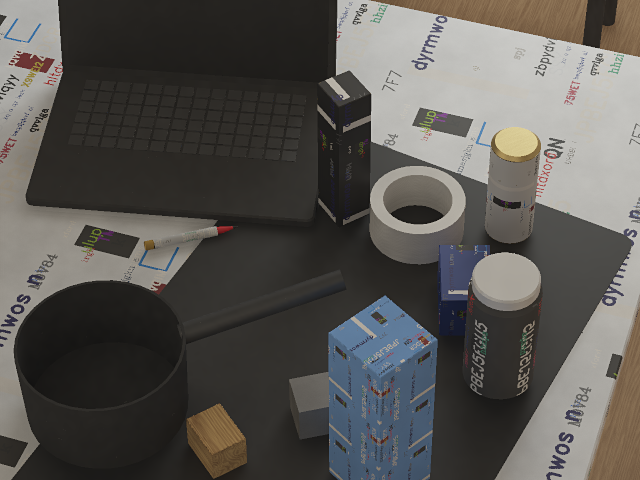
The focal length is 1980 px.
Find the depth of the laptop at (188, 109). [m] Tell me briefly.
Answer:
About 2.31 m.
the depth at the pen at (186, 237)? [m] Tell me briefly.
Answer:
2.17 m from the camera.
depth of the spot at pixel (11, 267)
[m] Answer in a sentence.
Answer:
That's 2.16 m.
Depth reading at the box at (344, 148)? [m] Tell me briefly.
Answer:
Looks like 2.11 m.
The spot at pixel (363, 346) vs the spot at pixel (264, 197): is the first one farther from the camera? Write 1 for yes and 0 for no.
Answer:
0
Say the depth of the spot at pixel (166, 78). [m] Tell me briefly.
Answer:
2.35 m, roughly.
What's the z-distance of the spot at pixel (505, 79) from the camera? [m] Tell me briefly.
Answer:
Looks like 2.36 m.
